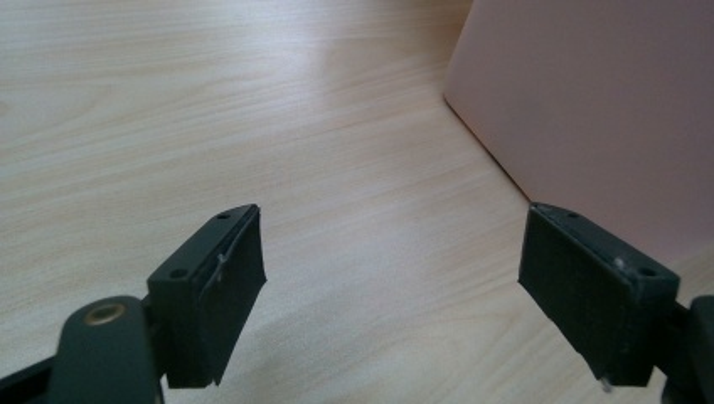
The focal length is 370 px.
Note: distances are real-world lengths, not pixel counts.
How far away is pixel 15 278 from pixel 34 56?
0.411 feet

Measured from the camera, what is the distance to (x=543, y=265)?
0.301 feet

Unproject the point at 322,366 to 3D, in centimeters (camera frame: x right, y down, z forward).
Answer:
(-1.3, 6.0, 13.4)

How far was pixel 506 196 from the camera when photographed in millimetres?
195

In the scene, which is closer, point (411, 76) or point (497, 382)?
point (497, 382)

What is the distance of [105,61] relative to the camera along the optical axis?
19.5cm

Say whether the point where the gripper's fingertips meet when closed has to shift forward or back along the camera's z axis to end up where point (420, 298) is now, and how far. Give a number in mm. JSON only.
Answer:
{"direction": "forward", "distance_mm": 42}

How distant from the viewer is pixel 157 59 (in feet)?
0.664

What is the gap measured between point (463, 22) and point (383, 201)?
0.618 feet

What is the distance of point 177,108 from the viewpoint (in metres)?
0.186

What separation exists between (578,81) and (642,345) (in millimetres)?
122

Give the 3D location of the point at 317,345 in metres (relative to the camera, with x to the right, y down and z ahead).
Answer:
(-0.015, 0.054, 0.138)

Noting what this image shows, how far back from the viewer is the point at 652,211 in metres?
0.144

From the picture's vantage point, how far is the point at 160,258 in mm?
145

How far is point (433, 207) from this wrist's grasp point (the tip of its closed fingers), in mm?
74

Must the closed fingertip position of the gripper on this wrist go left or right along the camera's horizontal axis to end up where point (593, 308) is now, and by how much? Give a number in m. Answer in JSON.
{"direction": "right", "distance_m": 0.039}

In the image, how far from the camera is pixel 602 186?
15.9cm

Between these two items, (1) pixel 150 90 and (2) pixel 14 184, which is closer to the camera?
(2) pixel 14 184

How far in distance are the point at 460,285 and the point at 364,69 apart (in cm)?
14.4

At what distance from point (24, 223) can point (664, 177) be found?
24.7cm

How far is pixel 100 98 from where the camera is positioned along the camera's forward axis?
0.181 meters

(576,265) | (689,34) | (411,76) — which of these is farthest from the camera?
(411,76)

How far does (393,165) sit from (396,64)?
85 mm

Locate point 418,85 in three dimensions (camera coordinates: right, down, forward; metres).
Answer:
(0.039, -0.074, 0.231)

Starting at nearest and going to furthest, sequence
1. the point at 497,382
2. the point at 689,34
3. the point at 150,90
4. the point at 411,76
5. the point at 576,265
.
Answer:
the point at 576,265 < the point at 689,34 < the point at 497,382 < the point at 150,90 < the point at 411,76

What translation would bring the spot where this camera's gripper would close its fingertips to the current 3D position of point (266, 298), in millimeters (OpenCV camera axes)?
(-45, 31, 30)

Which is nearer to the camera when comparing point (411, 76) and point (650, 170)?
point (650, 170)
